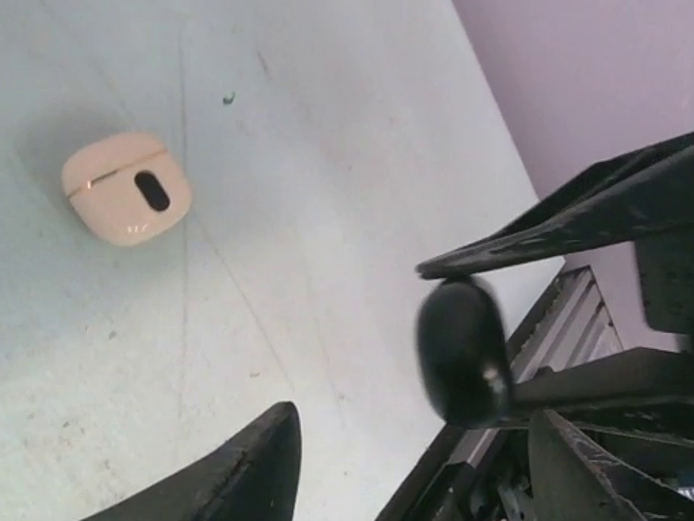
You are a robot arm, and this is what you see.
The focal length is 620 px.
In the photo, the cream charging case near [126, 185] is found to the left of the gripper.
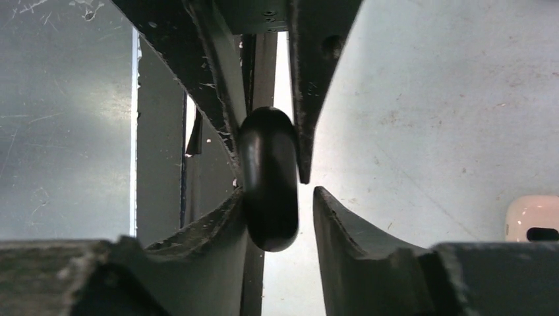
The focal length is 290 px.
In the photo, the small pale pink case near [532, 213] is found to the right of the gripper.
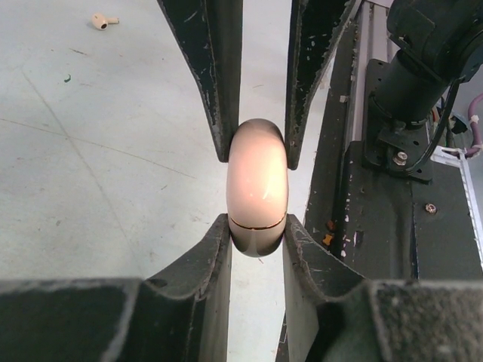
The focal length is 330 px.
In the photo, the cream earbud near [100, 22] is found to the left of the gripper.
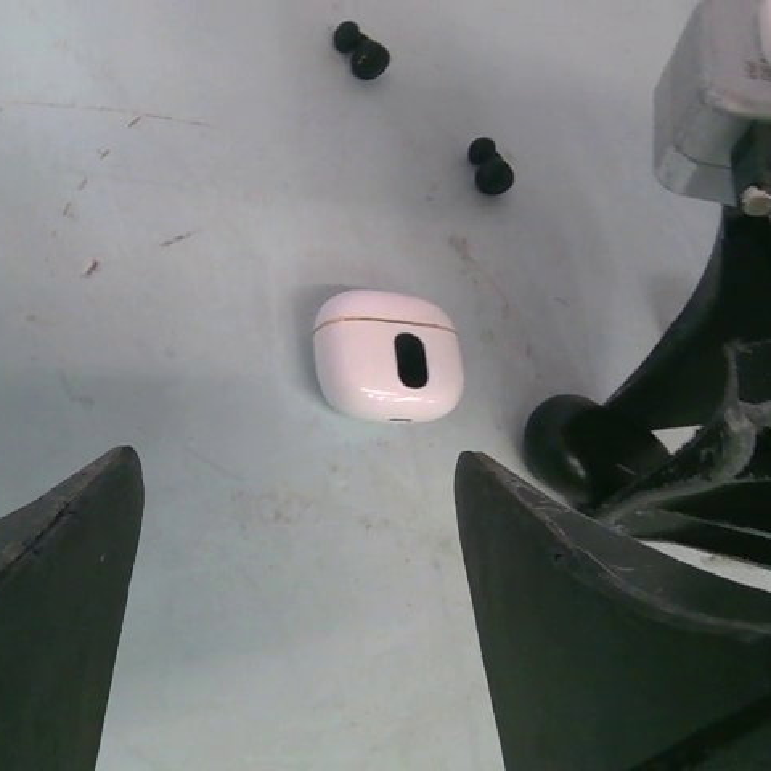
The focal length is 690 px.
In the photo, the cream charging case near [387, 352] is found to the right of the gripper.
